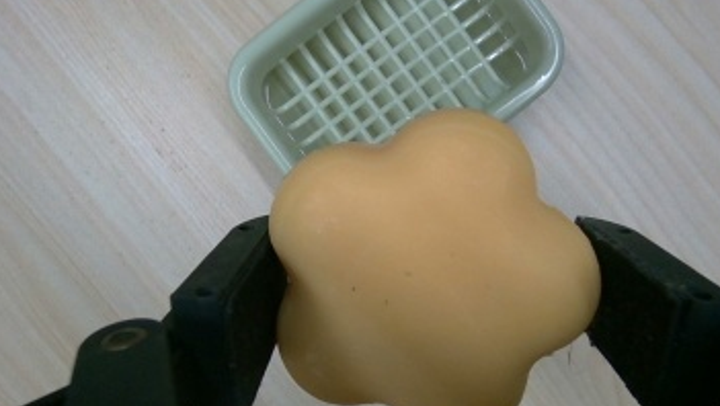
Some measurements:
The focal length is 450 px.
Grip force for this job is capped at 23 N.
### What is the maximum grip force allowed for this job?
The grip force is capped at 23 N.

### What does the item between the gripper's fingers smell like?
A photo can't show scent, so I can't tell what it smells like.

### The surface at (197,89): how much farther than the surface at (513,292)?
~5.8 in

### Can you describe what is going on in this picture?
Two black gripper fingers are holding an orange-tan, flower-shaped object that looks like a bar of soap. Behind it, a pale green dish with a grid inside sits on a light wood-grain surface.

